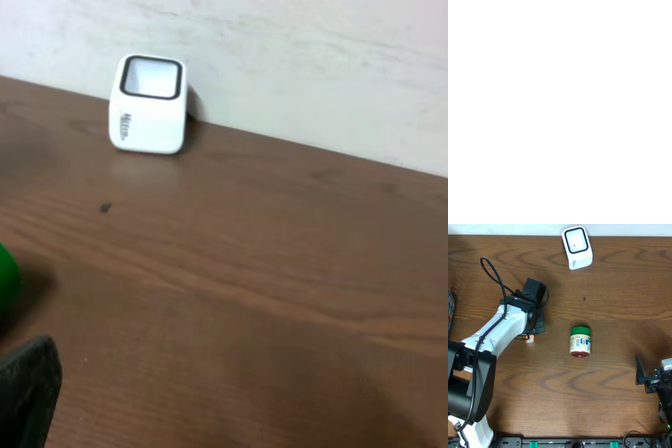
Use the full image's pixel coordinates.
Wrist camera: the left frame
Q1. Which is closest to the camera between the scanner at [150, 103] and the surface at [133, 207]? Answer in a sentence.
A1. Pretty sure it's the surface at [133, 207].

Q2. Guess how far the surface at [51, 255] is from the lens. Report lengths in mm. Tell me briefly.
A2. Roughly 338 mm from the viewpoint.

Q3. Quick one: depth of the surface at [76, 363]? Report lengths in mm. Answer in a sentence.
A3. It's roughly 261 mm from the lens.

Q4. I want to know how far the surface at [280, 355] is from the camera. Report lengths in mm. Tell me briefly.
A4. Depth: 279 mm.

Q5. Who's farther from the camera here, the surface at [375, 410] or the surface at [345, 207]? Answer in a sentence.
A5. It would be the surface at [345, 207].

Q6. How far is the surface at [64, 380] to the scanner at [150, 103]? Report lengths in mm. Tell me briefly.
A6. Looks like 324 mm.

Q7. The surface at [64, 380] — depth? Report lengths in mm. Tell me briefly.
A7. Depth: 250 mm.

